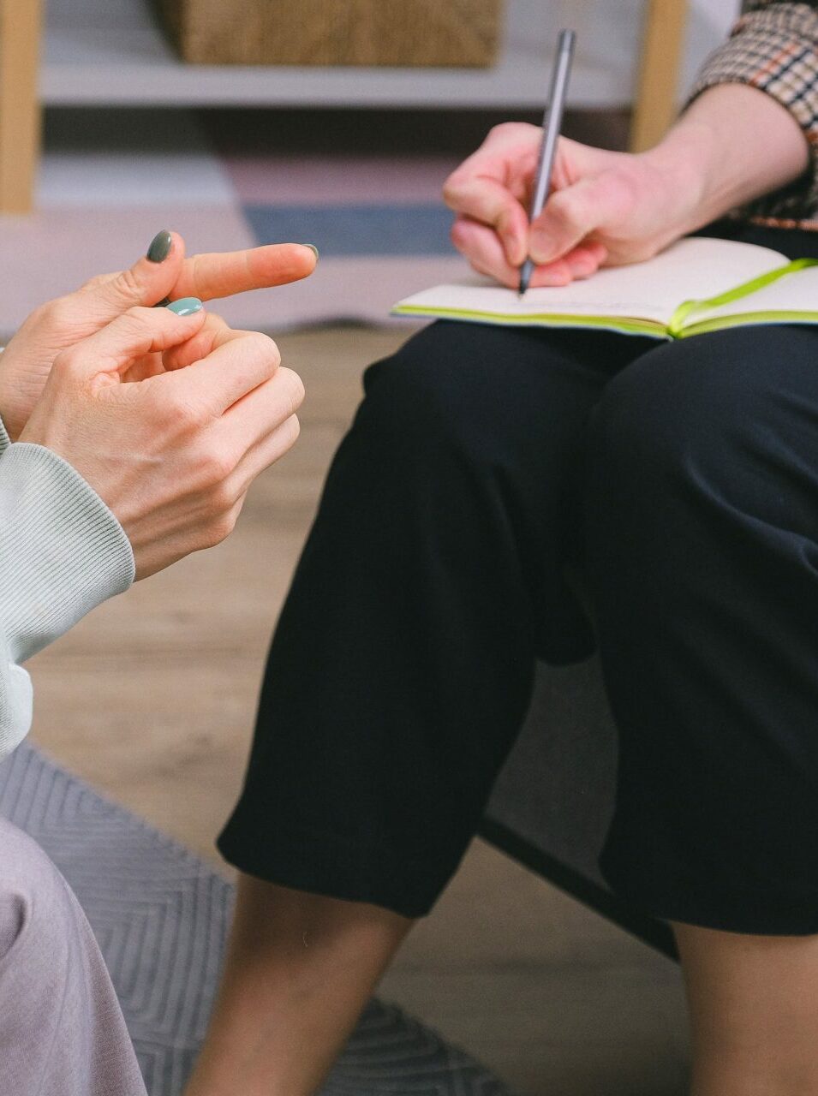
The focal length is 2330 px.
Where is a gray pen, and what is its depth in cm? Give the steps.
Pixel: (550, 136)
Opposite edges: (521, 296), (567, 31)
Apparent span = √((567 - 521)² + (296 - 31)²) = 269 px
Physical span ≈ 13.5 cm
Distance = focal length × physical span / apparent span = 2330 × 13.5 / 269 = 116.9 cm
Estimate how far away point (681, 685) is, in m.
0.99
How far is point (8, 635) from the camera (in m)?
0.85
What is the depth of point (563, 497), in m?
1.08
